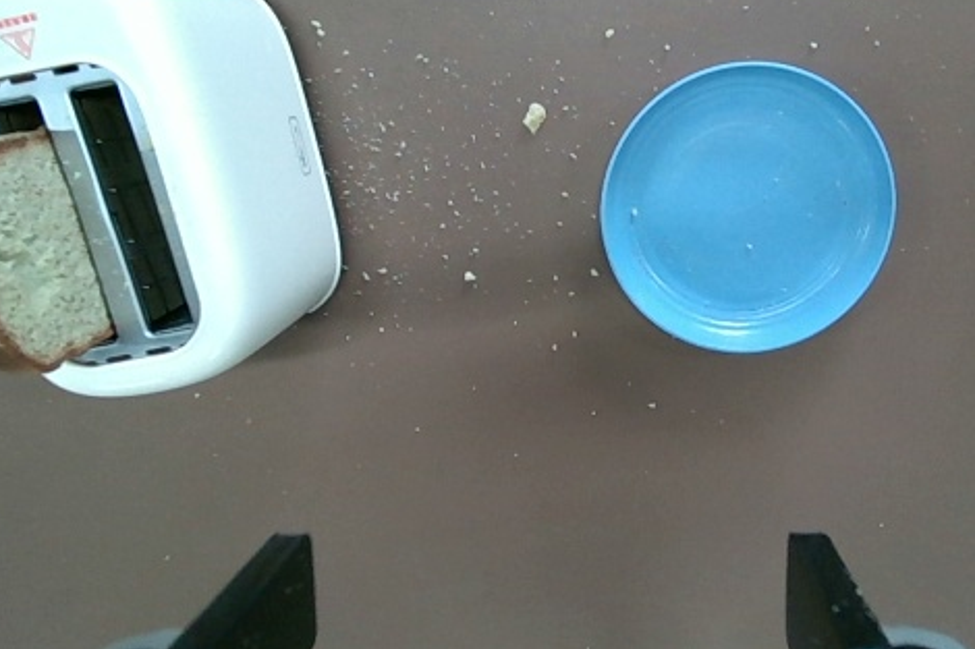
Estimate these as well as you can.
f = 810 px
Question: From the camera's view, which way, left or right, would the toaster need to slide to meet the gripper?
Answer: Right.

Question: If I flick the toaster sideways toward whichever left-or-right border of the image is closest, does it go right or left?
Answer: Left.

